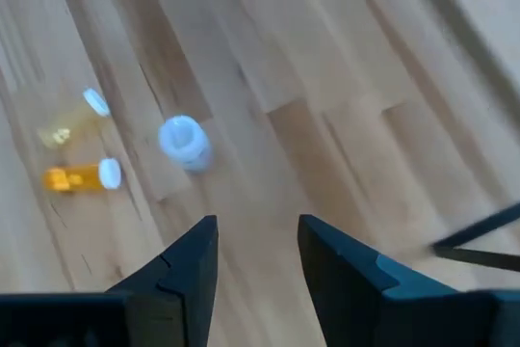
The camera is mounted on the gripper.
Operator: Depth comparison between the bottle at 185,146 and the pale round cap at 110,172: which is farther?
Robot: Comparing the bottle at 185,146 with the pale round cap at 110,172, the object at greater depth is the pale round cap.
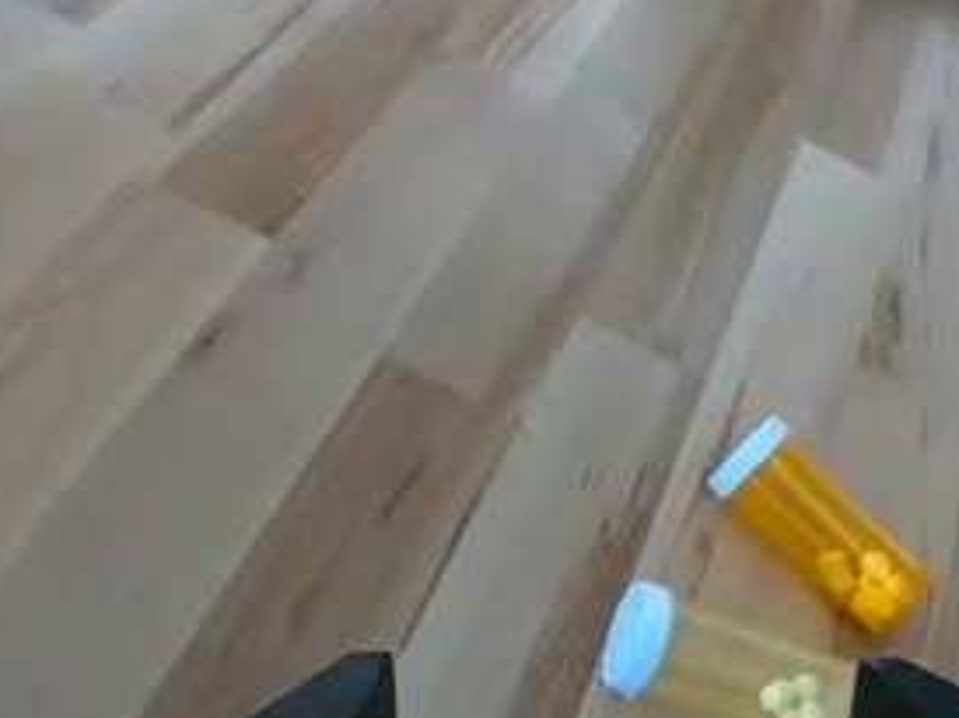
Operator: Depth comparison between the white cap at 642,628 and the yellow bottle at 771,485: which is farther?
Robot: Comparing the white cap at 642,628 with the yellow bottle at 771,485, the object at greater depth is the yellow bottle.
